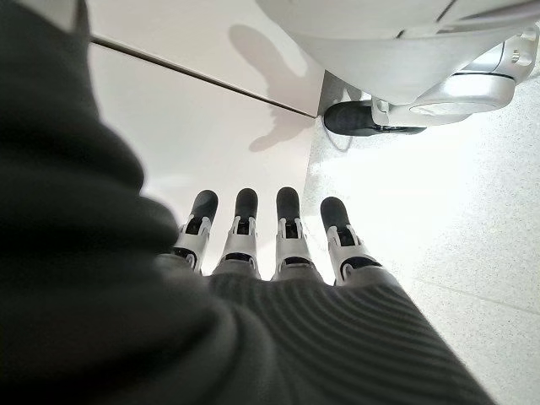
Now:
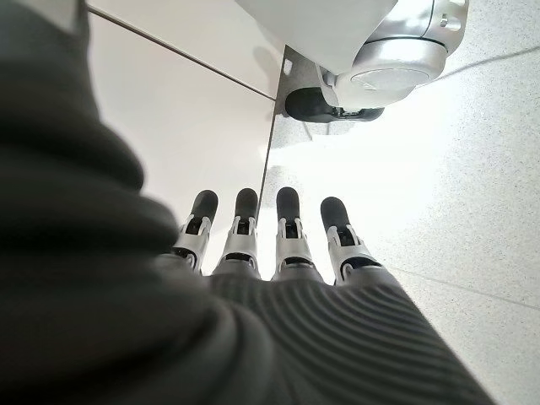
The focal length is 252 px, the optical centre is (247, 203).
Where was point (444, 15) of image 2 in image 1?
[515, 52]
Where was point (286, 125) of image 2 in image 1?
[323, 139]
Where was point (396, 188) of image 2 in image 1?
[445, 203]
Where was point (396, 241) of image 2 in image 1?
[445, 258]
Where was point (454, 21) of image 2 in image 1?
[525, 56]
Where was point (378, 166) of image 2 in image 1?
[424, 180]
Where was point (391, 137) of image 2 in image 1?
[438, 150]
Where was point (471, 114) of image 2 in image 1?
[526, 125]
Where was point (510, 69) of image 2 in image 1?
out of view
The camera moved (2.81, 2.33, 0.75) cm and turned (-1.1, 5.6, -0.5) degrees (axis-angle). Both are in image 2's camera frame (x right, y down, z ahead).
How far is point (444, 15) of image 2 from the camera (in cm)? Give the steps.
Match in image 1: (515, 52)
Lens distortion: too large to triangulate
Depth ≈ 16.9 cm
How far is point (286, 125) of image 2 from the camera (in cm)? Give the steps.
Match in image 1: (323, 139)
Lens distortion: small
Corrected for the turn = (323, 139) rotated by (1.1, -5.6, 0.5) degrees = (298, 136)
Parallax in x = 298 - 286 = 12 px
Pixels from centre = 298 - 247 = 51 px
Depth = (focal length · move right - pixels from centre · move ahead) / parallax = (252 · 2.81 - 51 · 0.75) / 12 = (708.12 - 38.25) / 12 = 669.87 / 12 = 55.8 cm
